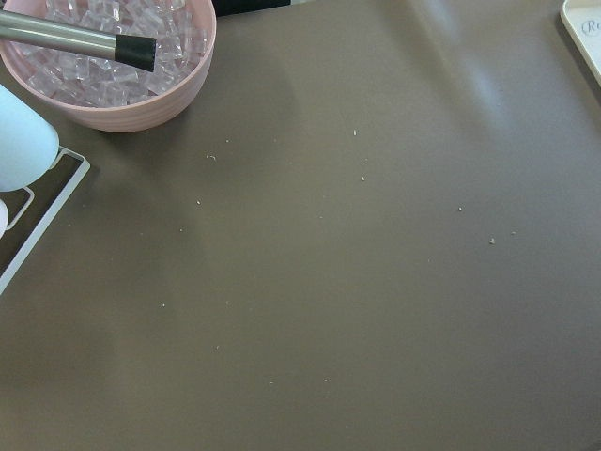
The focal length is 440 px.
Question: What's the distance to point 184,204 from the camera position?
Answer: About 46.1 centimetres from the camera.

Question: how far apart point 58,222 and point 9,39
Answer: roughly 17.2 centimetres

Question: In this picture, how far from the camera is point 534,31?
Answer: 59.5 centimetres or so.

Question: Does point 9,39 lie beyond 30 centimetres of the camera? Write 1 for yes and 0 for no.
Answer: 1

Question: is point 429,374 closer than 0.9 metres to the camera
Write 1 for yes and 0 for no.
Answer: 1

